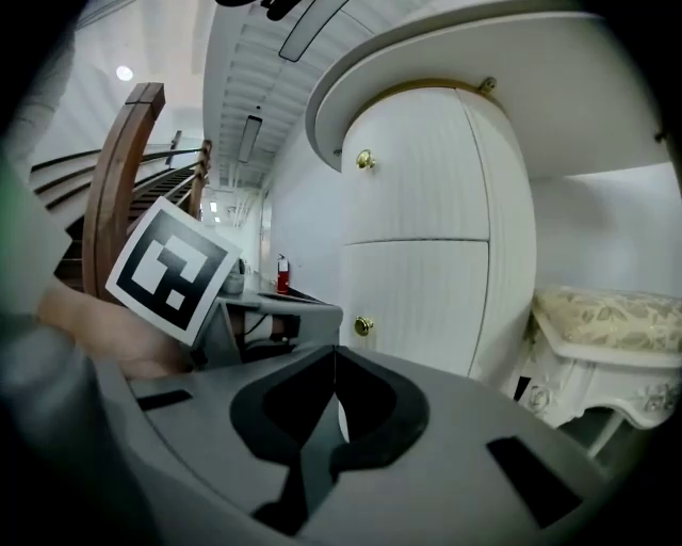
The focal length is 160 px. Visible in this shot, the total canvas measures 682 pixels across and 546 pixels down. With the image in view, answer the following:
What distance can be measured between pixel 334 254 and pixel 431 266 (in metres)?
1.030

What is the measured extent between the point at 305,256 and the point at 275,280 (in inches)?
43.72

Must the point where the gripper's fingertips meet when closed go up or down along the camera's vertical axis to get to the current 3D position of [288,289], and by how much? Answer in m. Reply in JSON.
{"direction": "down", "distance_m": 0.196}

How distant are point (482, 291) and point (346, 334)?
0.198 metres

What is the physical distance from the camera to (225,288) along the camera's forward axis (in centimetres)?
9.4

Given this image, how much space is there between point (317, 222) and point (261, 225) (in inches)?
100.57

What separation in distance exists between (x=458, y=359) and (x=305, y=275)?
4.870 feet

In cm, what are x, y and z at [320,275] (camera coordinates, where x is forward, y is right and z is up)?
(132.5, -15.7, -5.8)

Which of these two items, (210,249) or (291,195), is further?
(291,195)

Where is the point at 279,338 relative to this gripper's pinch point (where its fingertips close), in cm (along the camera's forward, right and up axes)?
(1.3, -4.1, -0.3)

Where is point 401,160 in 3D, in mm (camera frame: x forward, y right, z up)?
(168, 75, 132)

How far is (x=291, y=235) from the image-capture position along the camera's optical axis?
1847mm

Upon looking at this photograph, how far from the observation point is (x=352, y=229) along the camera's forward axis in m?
0.237

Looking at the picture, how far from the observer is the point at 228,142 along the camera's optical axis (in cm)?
216.2

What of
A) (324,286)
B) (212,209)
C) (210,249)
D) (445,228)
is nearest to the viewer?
(210,249)

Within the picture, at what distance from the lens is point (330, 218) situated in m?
1.206

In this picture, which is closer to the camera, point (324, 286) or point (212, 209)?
point (324, 286)

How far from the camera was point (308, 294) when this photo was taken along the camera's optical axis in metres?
1.497

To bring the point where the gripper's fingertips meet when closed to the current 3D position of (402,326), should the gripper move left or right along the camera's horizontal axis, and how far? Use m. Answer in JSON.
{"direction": "right", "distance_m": 0.082}

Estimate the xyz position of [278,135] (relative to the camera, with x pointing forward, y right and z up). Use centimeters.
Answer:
(227.1, -106.6, 234.0)

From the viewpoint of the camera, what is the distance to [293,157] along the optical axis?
1.900m

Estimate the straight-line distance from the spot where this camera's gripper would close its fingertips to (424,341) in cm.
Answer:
12.3

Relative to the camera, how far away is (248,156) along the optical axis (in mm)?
2320

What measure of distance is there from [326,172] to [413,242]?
1.363m

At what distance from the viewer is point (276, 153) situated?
8.853 feet

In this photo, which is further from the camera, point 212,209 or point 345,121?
point 212,209

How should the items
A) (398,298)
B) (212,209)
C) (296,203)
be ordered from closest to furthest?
1. (398,298)
2. (296,203)
3. (212,209)
